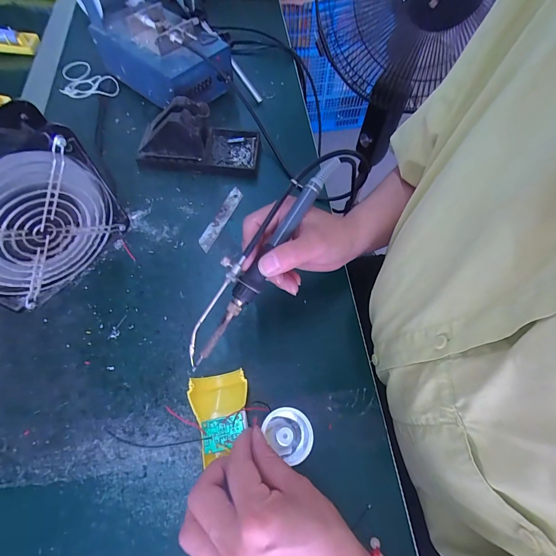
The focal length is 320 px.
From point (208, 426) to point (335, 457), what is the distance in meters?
0.116

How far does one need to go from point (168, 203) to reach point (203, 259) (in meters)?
0.095

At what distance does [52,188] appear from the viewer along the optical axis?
27.4 cm

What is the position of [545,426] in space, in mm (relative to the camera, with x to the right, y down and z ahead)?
(131, 73, 154)

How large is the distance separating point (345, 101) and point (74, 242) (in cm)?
145.2

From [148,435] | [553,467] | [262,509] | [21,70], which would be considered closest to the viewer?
[553,467]

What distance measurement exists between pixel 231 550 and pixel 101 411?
7.05 inches

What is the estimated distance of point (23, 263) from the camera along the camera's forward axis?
0.959 ft

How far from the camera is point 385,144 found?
2.291 ft

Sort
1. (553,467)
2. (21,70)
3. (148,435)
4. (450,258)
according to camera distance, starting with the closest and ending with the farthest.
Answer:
(553,467) < (450,258) < (148,435) < (21,70)

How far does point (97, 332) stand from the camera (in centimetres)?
32.8

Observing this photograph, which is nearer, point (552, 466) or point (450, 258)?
point (552, 466)

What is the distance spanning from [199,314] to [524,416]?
28.0cm

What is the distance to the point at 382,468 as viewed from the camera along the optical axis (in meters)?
0.281

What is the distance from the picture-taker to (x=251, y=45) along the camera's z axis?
542mm

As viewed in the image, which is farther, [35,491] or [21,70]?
[21,70]

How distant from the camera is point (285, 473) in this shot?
0.224 metres

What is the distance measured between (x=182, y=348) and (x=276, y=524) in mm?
185

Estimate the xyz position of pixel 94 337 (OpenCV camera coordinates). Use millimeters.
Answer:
(-190, 61, 326)

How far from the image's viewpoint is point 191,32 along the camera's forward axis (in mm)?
429

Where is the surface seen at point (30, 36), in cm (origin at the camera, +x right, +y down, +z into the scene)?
(-41.5, -40.6, 53.1)

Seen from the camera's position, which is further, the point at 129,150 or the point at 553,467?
the point at 129,150

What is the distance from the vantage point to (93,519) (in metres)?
0.260
